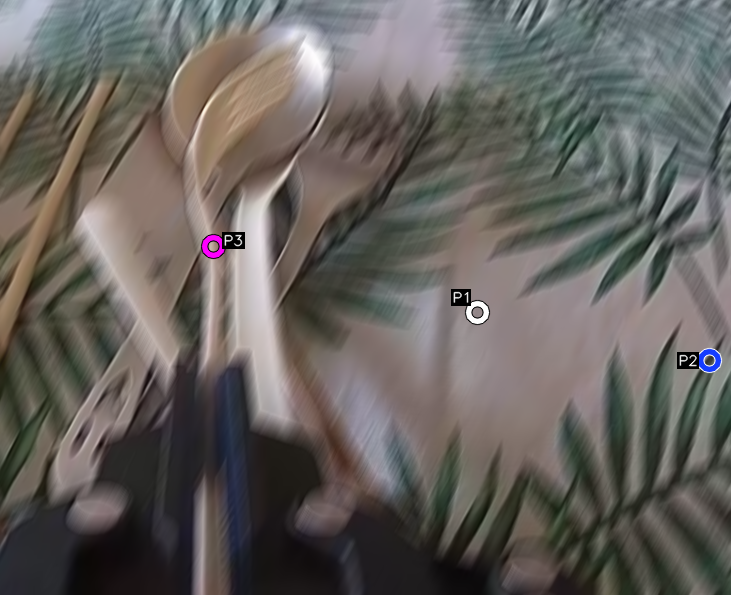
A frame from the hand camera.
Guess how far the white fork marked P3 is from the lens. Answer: 18.2 cm
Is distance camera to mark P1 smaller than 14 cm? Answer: no
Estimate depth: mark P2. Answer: 16.4 cm
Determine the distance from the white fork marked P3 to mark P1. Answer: 7.6 cm
